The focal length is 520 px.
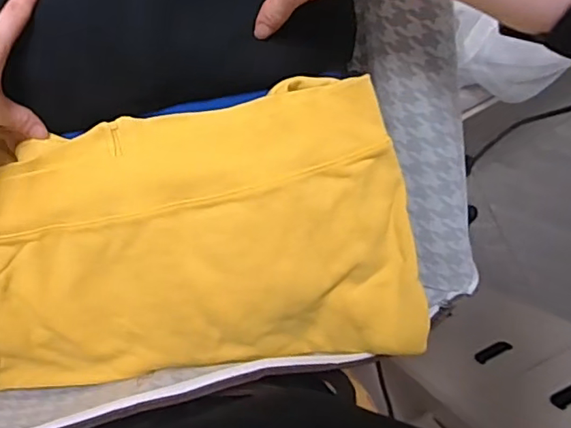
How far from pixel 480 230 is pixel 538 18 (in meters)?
1.55

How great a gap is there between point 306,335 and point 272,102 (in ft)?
0.65

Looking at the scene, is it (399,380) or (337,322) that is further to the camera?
(399,380)

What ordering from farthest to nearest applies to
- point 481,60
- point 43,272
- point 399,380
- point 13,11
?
point 399,380
point 481,60
point 43,272
point 13,11

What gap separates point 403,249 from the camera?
0.42 metres

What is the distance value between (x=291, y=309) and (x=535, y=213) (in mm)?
1651

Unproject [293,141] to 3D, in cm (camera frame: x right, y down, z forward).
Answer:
(0.3, -5.4, 39.7)

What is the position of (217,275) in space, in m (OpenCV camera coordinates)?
(-0.056, 0.049, 0.410)

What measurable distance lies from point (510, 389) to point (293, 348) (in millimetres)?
912

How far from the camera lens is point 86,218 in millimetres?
398

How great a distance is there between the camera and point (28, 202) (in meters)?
0.39

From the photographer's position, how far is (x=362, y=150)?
1.318 feet

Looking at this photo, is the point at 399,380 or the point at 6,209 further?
the point at 399,380

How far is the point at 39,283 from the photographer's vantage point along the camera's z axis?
41.0 cm

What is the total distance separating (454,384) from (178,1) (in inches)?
43.04

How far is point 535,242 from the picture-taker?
1711 millimetres

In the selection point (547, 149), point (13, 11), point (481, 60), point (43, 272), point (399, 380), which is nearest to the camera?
point (13, 11)

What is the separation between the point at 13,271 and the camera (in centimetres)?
40.0

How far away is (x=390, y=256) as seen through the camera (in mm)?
429

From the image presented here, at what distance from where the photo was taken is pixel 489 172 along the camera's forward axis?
1.65m

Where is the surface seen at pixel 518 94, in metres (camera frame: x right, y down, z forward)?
(0.413, -0.220, 1.074)

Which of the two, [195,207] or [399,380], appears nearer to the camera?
[195,207]

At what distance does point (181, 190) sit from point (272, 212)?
0.07 metres
